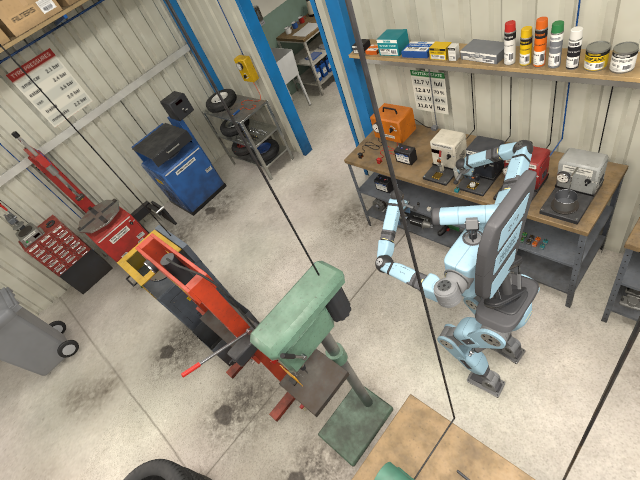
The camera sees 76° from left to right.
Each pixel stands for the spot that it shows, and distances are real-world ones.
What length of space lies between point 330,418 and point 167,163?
3.530 m

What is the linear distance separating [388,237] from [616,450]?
72.59 inches

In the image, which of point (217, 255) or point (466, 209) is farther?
point (217, 255)

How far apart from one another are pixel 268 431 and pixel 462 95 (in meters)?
2.939

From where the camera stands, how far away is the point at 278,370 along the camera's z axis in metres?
2.943

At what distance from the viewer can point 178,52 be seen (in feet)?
16.546

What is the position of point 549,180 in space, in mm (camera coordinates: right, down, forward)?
(1518, -393, 2696)

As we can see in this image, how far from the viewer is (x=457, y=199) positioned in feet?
11.001

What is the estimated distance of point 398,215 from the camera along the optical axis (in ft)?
7.583

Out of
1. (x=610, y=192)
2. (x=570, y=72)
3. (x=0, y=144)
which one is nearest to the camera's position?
(x=570, y=72)

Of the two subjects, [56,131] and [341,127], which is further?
[341,127]

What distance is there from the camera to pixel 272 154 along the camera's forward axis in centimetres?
512.3

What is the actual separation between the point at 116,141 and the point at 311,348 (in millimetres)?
4145

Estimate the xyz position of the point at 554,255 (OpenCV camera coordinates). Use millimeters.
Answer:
(1585, 105, 2757)

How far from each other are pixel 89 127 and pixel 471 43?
415.9 cm

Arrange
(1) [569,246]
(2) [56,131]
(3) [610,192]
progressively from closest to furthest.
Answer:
(3) [610,192] < (1) [569,246] < (2) [56,131]

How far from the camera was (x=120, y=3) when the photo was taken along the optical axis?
176.40 inches

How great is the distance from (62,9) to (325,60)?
345.6 cm

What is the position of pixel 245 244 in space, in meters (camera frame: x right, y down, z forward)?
(-0.840, 0.051, 4.598)

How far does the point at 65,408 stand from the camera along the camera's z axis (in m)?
3.908

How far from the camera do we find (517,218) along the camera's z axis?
5.741 ft

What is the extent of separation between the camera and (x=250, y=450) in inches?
121.10

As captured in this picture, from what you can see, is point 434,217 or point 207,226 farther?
point 207,226
